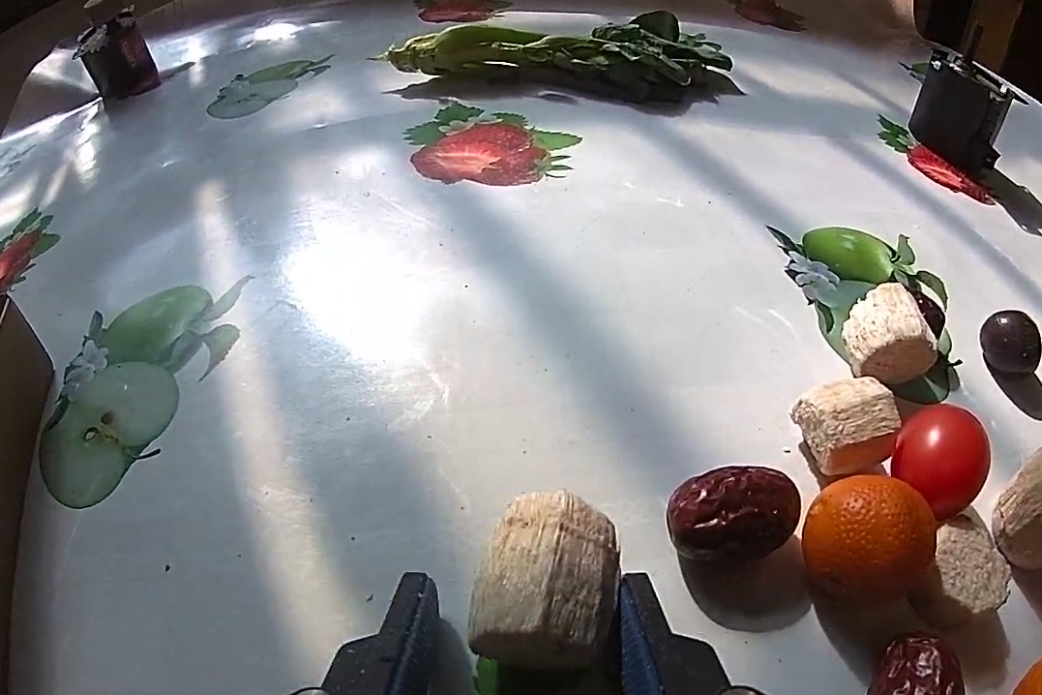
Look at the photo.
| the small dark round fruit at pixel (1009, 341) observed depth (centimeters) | 16 |
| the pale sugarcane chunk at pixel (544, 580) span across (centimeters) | 3 |
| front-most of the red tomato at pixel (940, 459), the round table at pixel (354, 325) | red tomato |
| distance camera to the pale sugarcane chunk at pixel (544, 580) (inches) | 4 |
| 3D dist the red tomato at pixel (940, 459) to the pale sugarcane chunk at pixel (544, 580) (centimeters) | 10 |
